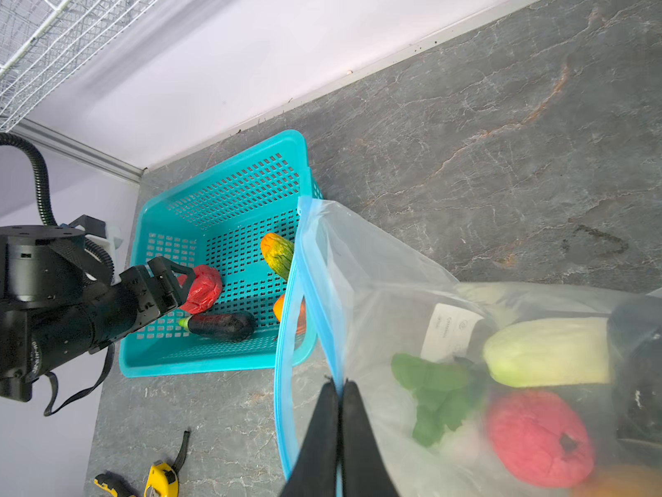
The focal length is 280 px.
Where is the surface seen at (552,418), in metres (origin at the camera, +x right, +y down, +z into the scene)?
(0.188, 0.135, 0.236)

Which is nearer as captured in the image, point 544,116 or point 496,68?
point 544,116

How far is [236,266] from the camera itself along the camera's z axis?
19.76 inches

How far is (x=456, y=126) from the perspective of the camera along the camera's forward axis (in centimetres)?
35.5

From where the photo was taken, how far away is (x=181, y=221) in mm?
518

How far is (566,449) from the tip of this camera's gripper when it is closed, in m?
0.253

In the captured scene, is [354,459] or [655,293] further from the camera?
[655,293]

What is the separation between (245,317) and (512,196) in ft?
1.248

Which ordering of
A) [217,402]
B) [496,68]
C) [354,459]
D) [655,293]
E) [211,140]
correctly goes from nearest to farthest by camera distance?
[354,459] → [655,293] → [496,68] → [217,402] → [211,140]

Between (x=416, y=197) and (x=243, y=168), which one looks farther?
(x=243, y=168)

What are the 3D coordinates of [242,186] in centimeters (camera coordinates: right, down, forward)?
(-13.9, -9.1, 43.8)

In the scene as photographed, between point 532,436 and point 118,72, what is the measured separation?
2.461ft

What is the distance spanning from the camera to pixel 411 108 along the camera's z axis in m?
0.392

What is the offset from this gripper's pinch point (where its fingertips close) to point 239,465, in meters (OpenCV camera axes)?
(-0.132, 0.243, 0.317)

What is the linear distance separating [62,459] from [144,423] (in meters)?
0.232

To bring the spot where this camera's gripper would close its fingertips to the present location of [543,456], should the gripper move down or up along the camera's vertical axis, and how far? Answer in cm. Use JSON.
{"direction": "down", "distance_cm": 11.4}

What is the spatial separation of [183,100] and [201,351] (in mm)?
449

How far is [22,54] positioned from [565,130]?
21.76 inches

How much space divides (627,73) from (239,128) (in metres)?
0.596

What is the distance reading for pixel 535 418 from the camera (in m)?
0.241

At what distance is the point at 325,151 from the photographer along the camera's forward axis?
45.4cm

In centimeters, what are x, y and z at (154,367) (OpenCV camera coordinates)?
(-23.4, 14.7, 38.2)

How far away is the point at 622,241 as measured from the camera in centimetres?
25.5

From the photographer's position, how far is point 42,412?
0.573 meters

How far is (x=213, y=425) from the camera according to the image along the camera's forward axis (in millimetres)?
452

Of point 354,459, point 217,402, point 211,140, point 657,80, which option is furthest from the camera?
point 211,140

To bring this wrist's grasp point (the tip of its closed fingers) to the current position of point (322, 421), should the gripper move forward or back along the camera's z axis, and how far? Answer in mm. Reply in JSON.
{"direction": "back", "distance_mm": 21}
